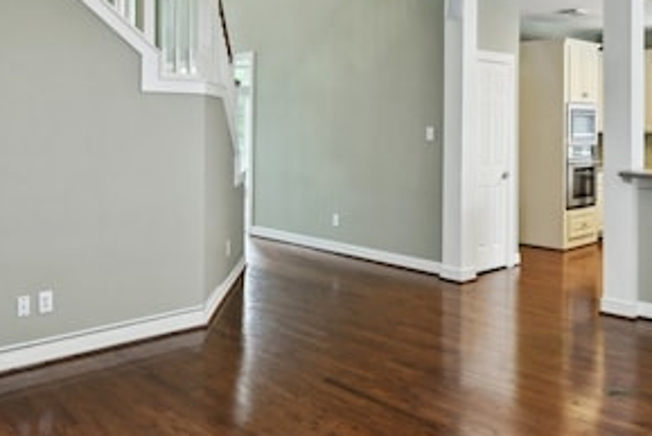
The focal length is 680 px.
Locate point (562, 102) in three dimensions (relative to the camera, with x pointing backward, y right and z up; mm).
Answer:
(-7104, 2426, 1216)

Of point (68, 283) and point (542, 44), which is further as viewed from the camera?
point (542, 44)

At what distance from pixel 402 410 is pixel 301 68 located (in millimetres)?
4514

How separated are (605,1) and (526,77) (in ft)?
8.17

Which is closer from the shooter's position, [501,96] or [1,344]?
[1,344]

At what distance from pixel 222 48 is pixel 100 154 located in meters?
1.51

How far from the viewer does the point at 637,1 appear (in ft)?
15.7

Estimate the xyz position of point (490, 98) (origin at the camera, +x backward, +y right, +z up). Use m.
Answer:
(-6.26, 1.49, 1.12)

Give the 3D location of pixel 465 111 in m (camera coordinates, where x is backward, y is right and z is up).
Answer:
(-5.84, 1.18, 0.93)

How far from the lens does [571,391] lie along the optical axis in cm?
368

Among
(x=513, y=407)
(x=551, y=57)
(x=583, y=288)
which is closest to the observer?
(x=513, y=407)

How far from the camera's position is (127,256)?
4.10 m

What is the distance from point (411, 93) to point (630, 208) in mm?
2121

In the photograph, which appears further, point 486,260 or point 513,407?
point 486,260

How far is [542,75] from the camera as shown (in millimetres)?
7213

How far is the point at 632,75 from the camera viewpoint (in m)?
4.84

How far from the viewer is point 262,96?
752 cm

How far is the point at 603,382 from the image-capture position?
151 inches

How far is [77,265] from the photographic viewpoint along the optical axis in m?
3.88

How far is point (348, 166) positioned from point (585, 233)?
279 centimetres

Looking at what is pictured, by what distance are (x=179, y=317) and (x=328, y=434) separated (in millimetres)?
1640

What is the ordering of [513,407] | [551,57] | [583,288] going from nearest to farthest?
[513,407]
[583,288]
[551,57]

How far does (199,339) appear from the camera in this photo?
4.29 meters
